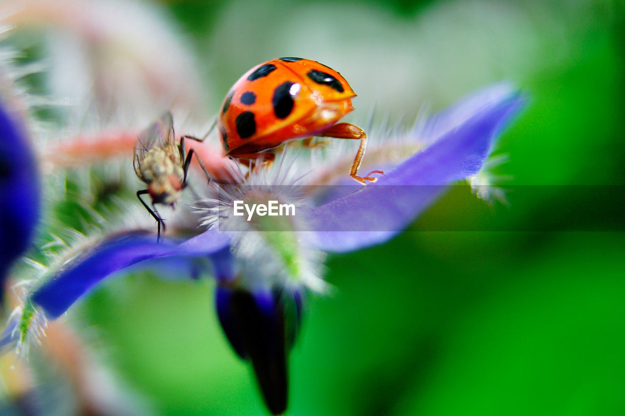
Judging from the image, the purple petal seen at (410, 183) is about 12 mm long.
The camera's distance to the fly comes out to 46 mm.
Looking through the camera, the purple petal seen at (410, 183) is about 43 mm away.
